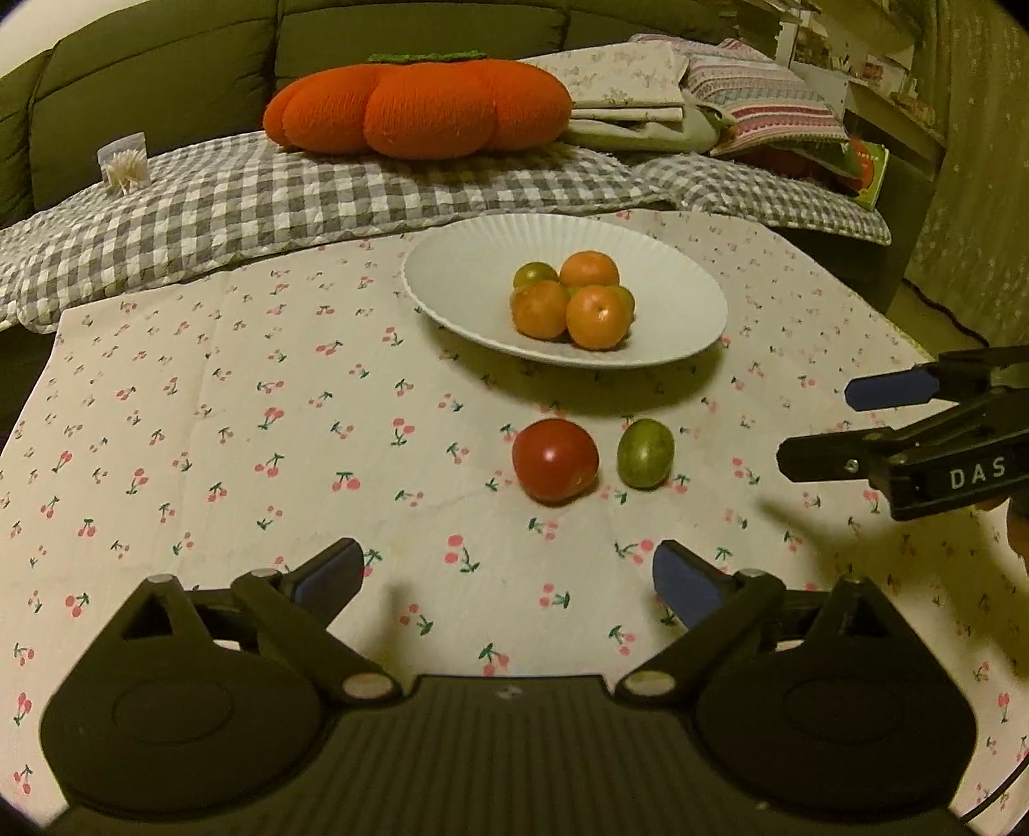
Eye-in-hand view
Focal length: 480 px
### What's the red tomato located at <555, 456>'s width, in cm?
~3.6 centimeters

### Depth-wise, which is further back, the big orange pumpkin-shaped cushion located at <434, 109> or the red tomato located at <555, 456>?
the big orange pumpkin-shaped cushion

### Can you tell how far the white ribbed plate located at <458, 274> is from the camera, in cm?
~31.2 centimeters

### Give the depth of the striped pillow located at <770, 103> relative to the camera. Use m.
~0.559 meters

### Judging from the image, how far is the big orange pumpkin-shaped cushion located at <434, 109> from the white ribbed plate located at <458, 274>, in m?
~0.201 meters

